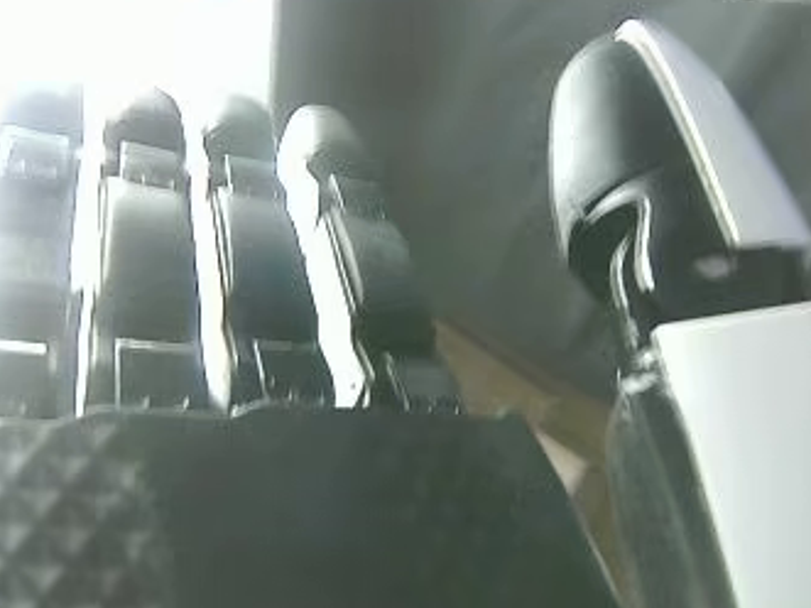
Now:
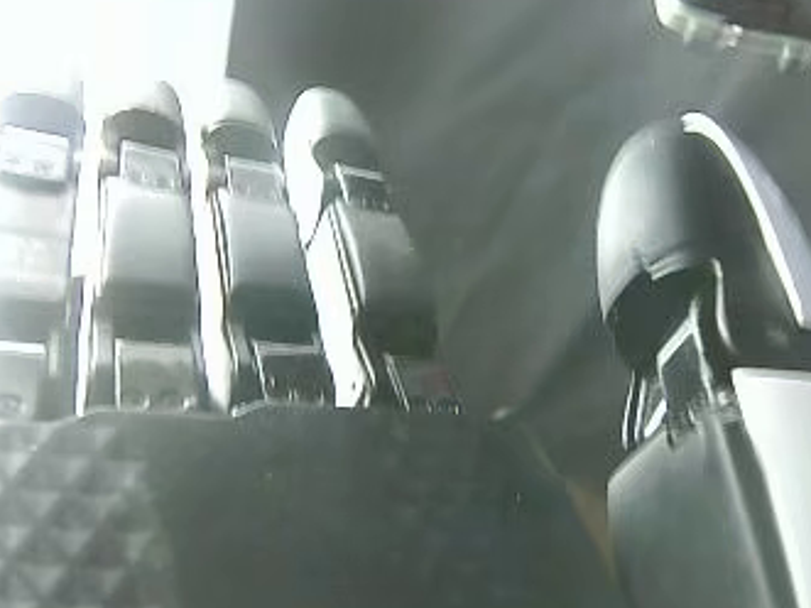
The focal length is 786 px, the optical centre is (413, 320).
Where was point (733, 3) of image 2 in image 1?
out of view
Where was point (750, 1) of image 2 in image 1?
out of view
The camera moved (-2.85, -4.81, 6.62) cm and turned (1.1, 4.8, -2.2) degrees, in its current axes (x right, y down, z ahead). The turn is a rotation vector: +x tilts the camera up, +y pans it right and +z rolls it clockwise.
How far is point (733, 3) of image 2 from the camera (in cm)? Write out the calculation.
Same point in image 1: out of view, so can't triangulate
Depth ≈ 28.4 cm
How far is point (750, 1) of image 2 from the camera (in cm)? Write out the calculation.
Same point in image 1: out of view, so can't triangulate
Depth ≈ 28.5 cm
